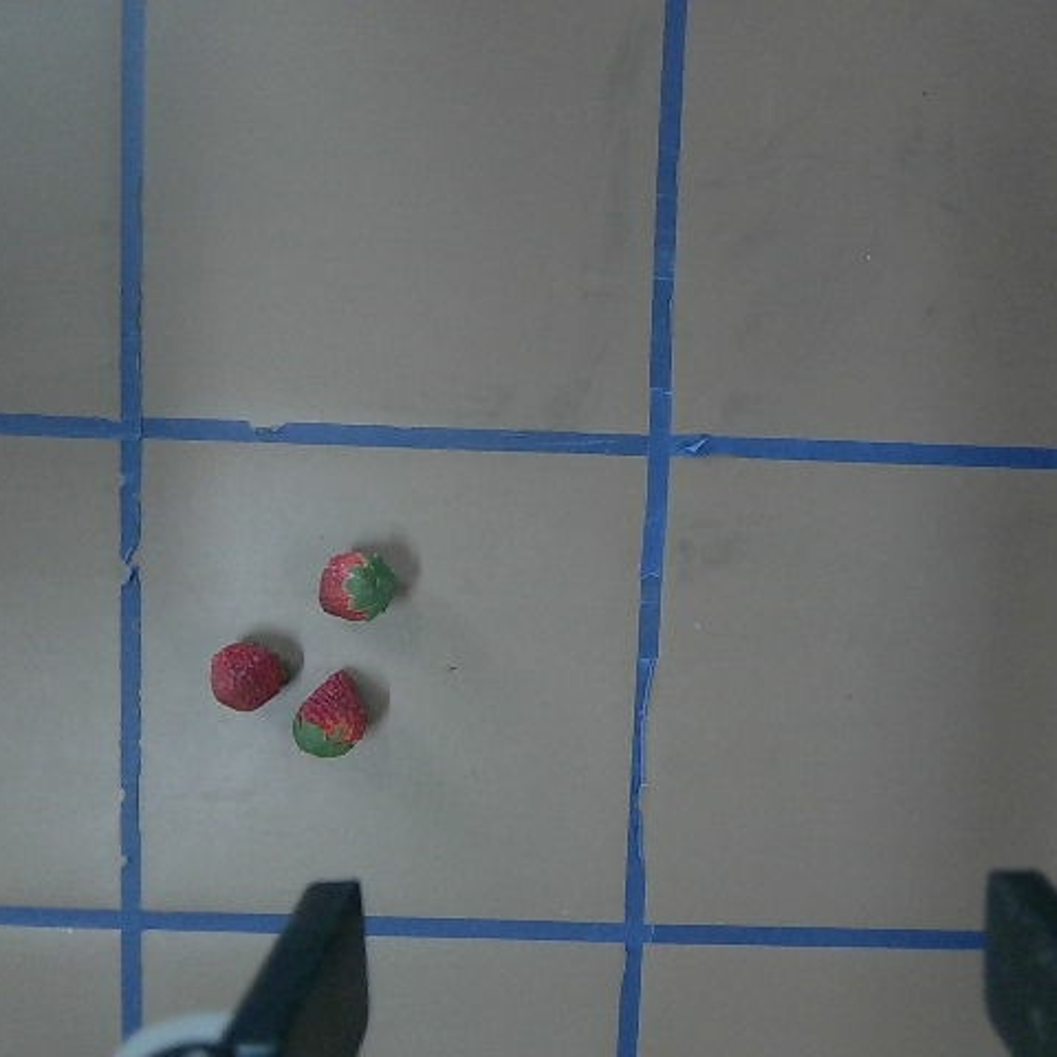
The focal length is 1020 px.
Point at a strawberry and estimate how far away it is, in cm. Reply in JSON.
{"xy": [331, 721], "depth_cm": 45.2}
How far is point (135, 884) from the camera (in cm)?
48.8
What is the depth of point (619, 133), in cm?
45.9
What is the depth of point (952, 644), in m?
0.48
